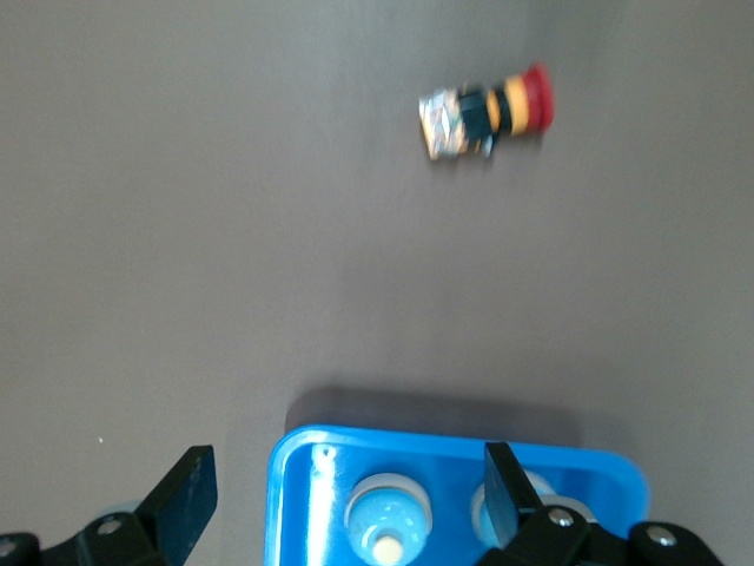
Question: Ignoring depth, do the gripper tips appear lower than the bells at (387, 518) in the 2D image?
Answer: No.

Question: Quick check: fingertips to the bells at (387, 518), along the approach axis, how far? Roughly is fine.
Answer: Looks like 0.13 m.

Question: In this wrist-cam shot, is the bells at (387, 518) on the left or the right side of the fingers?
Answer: Easy: right.

